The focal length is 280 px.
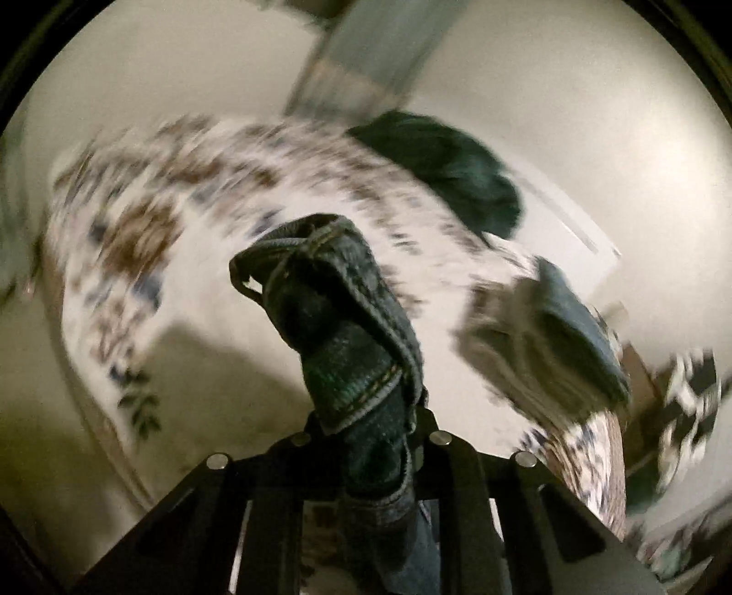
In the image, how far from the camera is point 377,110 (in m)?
1.484

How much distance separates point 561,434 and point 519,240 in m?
1.482

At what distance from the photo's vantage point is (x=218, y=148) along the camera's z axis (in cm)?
55.6

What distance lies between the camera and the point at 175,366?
244 mm

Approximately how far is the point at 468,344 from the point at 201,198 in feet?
1.767

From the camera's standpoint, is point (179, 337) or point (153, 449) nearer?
point (153, 449)

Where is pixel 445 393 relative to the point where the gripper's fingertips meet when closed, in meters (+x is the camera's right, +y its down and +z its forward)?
(0.108, 0.083, 0.231)

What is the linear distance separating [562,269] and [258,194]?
179.3 cm

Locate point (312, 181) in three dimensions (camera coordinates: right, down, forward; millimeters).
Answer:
(-132, -309, 622)

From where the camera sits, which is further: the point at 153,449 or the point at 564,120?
the point at 564,120

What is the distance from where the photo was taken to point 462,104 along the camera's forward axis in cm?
141.4

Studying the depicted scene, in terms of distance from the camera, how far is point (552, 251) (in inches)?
58.43

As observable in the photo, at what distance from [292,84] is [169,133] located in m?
0.809

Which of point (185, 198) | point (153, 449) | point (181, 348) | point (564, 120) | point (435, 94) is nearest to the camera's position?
point (153, 449)

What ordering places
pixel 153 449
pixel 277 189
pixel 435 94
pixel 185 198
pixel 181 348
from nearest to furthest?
pixel 153 449 < pixel 181 348 < pixel 185 198 < pixel 277 189 < pixel 435 94

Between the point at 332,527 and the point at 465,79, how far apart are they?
85.93 inches

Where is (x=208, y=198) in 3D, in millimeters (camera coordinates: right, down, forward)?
(-283, -196, 414)

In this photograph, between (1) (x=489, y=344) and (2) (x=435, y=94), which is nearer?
(1) (x=489, y=344)

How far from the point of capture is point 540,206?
4.705 feet

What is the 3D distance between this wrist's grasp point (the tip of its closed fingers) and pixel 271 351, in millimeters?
202

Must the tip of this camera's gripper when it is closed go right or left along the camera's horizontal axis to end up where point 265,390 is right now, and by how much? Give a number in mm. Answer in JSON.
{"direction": "left", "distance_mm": 106}

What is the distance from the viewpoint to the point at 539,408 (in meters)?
0.407

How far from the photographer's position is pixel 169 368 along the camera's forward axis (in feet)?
0.785

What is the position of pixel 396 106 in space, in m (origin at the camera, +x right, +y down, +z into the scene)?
(0.204, -1.385, 1.548)

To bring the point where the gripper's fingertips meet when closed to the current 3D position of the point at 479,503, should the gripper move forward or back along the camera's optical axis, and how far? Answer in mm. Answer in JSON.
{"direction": "back", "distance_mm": 81}

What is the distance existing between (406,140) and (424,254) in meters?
0.782

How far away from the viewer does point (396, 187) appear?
881mm
